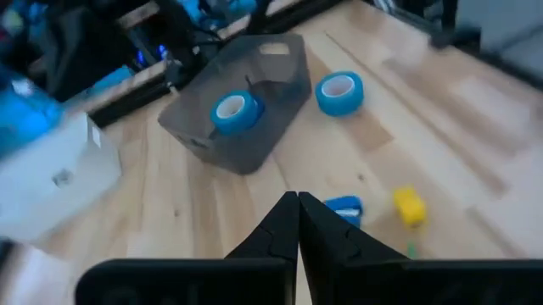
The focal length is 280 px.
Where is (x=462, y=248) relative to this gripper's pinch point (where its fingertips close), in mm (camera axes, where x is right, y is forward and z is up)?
(140, 106, -55)

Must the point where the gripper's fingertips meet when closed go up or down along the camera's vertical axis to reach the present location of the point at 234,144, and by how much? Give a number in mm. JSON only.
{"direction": "up", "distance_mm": 32}

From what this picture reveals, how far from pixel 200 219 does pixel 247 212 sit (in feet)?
0.205

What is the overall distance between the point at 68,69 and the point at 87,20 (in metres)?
0.047

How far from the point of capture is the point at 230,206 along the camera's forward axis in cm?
33.0

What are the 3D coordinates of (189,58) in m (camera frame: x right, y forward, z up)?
(-0.166, 0.544, 0.194)

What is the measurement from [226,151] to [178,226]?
11.8 cm

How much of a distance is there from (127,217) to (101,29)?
0.250 metres

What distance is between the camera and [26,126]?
3.289 meters

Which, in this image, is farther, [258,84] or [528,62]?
[258,84]

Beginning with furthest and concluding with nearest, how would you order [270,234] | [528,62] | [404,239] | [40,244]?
[40,244]
[528,62]
[404,239]
[270,234]

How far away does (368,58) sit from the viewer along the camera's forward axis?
1.355ft

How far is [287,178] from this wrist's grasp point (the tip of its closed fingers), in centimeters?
21.6

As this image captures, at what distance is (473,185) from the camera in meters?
0.242

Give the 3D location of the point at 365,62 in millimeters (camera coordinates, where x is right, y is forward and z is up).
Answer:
(138, 411, 140)

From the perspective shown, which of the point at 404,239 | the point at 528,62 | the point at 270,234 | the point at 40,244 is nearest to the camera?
the point at 270,234

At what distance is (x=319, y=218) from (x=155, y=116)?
1.750ft

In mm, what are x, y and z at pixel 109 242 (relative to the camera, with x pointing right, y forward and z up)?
(-220, 366, -117)

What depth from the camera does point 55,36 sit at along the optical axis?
0.241 meters

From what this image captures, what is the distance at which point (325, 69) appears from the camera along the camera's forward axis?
43.6cm

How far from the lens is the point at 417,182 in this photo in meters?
0.264

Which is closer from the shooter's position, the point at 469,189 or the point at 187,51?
the point at 469,189

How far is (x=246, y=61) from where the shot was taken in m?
0.449

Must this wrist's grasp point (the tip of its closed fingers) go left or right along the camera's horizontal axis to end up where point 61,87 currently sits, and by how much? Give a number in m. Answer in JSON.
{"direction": "left", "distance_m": 0.184}

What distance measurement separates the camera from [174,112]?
14.90 inches

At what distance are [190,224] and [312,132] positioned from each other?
19.2 cm

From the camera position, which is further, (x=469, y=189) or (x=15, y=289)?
(x=15, y=289)
